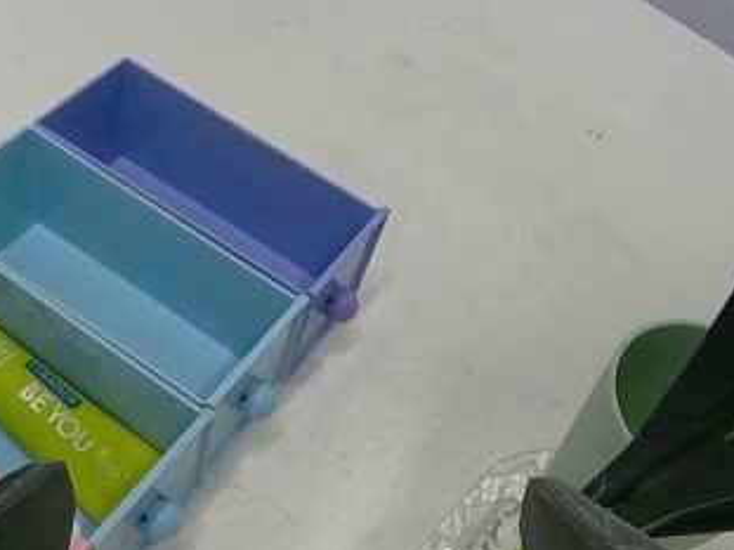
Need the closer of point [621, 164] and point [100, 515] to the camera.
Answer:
point [100, 515]
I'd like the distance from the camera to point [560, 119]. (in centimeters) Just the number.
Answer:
67.4
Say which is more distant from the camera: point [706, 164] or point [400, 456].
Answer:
point [706, 164]
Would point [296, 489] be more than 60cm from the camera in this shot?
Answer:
Nope.
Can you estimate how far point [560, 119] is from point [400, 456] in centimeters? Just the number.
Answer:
30.8
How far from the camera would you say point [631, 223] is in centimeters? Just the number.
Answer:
62.5
